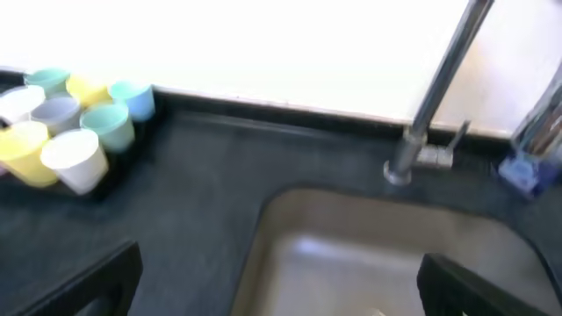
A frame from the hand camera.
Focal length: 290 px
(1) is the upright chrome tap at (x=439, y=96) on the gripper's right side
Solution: Yes
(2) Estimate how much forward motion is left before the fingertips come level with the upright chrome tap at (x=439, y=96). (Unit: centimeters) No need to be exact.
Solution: 34 centimeters
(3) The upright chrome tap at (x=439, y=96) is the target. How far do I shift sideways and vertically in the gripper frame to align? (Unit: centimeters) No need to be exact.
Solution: Right by 22 centimeters and down by 4 centimeters
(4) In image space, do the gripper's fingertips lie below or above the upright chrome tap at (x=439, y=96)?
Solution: Below
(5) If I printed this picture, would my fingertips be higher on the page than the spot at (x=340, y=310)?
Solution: Yes
